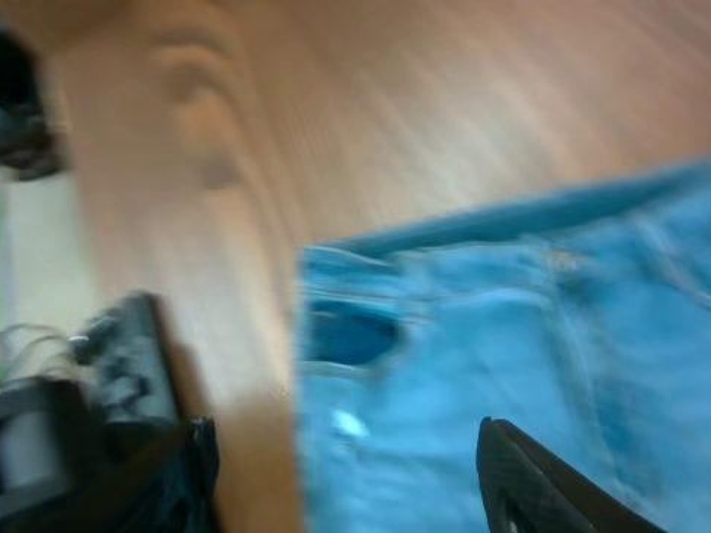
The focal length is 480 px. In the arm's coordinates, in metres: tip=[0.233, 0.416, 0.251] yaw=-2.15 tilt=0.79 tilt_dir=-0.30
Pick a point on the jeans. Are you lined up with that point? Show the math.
Jeans: at (599, 313)
Where the gripper would land if it went straight down: (447, 432)
Gap right in the image: about 0.106 m
Gap up in the image: about 0.077 m
Image right, in the arm's axes = (cos(yaw), sin(yaw)) = (cos(-2.15), sin(-2.15)) = (-0.547, -0.837)
Image up, in the arm's axes = (-sin(yaw), cos(yaw)) = (0.837, -0.547)
Move = gap right * image right + gap up * image up = 0.106 * (-0.547, -0.837) + 0.077 * (0.837, -0.547) = (0.006, -0.131) m
Target = tip + move = (0.233, 0.416) + (0.006, -0.131) = (0.239, 0.285) m
Length of the move = sqrt(0.006^2 + (-0.131)^2) = 0.131 m
Lined up (within 0.02 m)? 0.131 >= 0.02, so no
